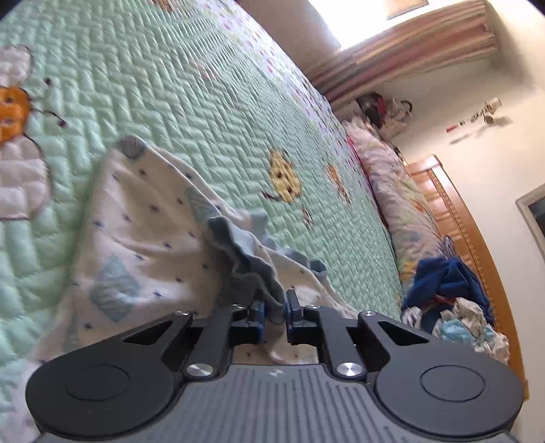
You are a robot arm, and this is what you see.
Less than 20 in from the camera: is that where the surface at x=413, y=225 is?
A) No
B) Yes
A
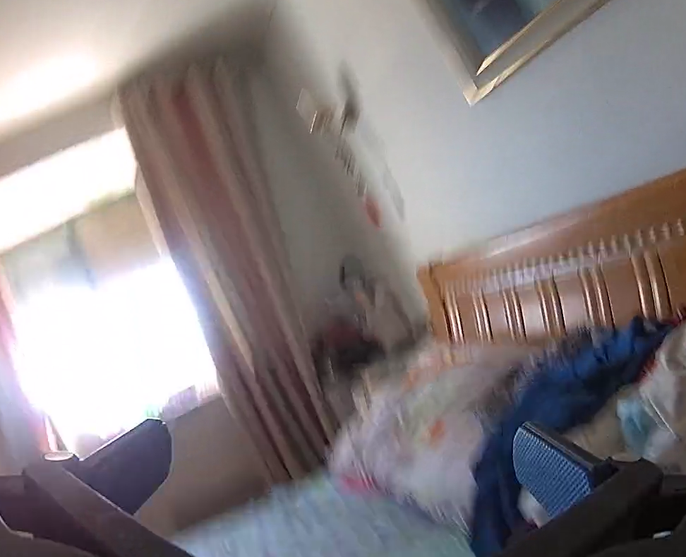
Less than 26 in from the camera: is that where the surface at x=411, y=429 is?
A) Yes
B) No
B
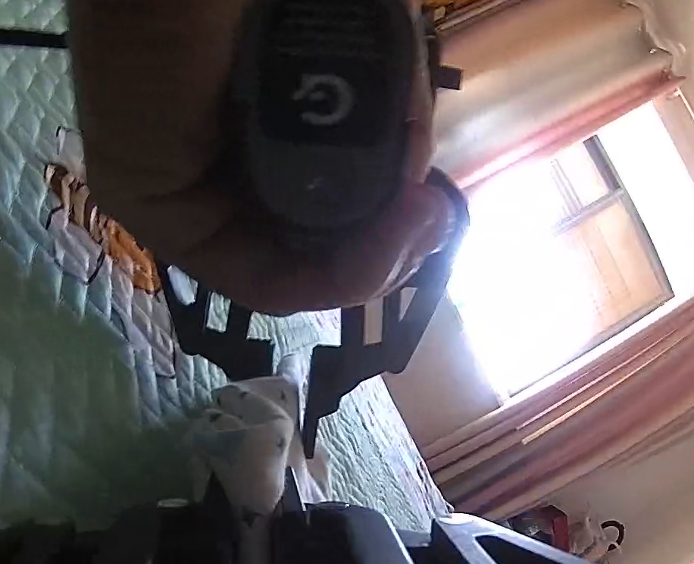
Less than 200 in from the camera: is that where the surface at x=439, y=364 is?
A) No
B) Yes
B
